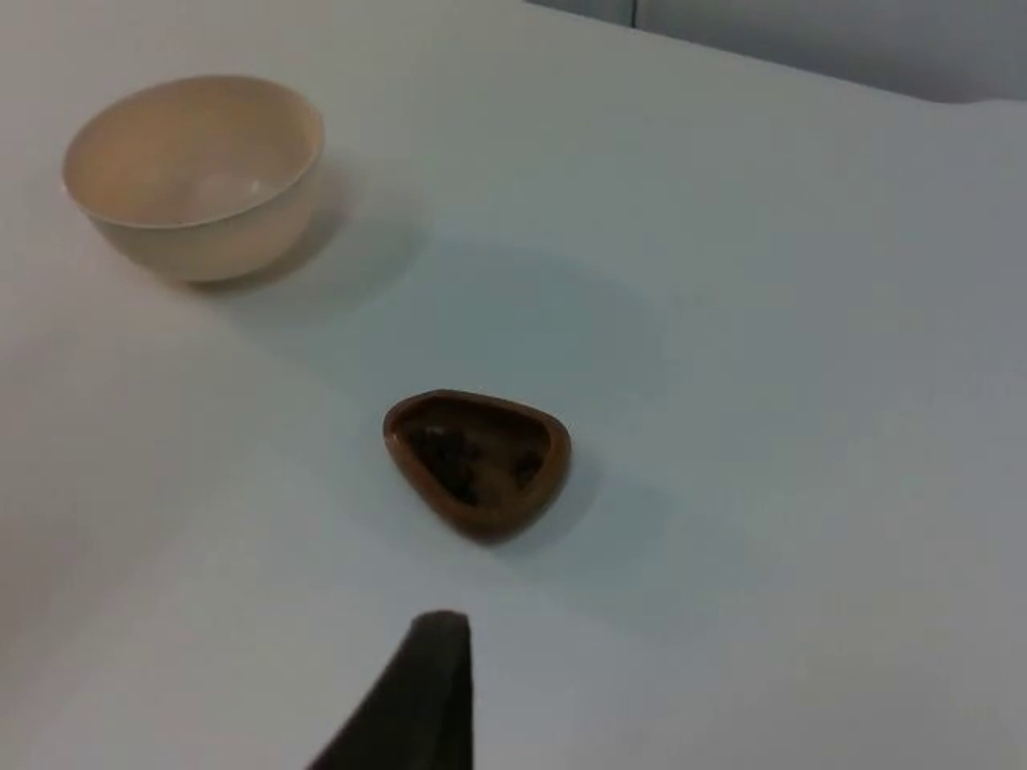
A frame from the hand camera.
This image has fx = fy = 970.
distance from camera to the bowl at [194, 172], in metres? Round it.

about 0.62 metres

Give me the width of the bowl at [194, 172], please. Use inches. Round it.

about 5 inches

